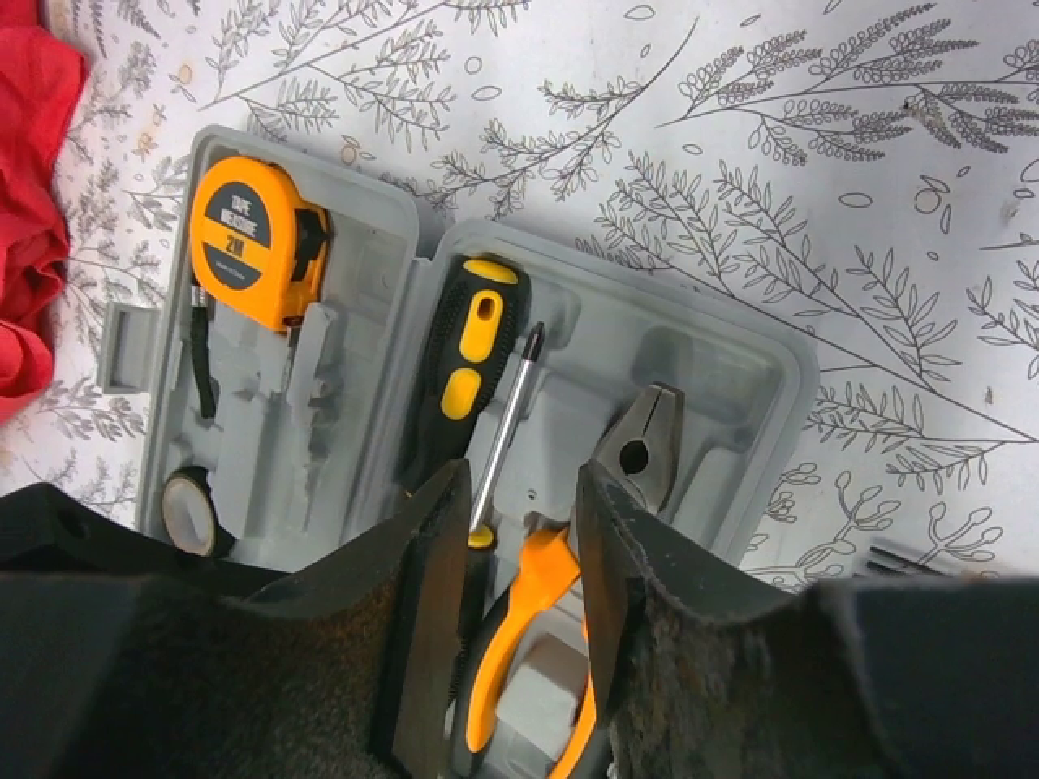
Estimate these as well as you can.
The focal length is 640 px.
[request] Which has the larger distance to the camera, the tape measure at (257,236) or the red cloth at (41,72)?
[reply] the red cloth
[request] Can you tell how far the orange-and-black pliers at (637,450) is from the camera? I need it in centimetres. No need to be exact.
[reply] 19 centimetres
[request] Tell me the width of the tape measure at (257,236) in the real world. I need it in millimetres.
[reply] 60 millimetres
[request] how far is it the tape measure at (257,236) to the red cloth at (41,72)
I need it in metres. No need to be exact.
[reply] 0.18 metres
